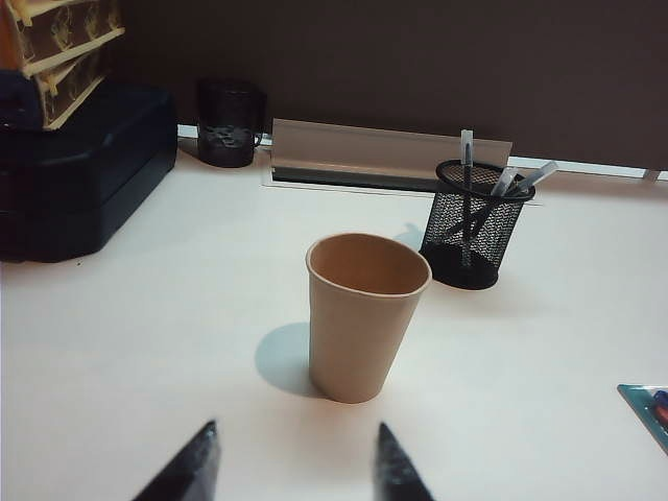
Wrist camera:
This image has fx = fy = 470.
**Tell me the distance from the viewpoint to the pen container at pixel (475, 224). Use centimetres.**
Roughly 42.3 centimetres.

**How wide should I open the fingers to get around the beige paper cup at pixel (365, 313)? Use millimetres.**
About 61 millimetres, judging by the image.

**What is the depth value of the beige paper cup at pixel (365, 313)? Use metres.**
Its depth is about 0.264 metres.

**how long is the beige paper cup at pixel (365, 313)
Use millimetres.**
Looks like 110 millimetres.

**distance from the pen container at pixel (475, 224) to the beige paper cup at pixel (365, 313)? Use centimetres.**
I'd say 20.0 centimetres.

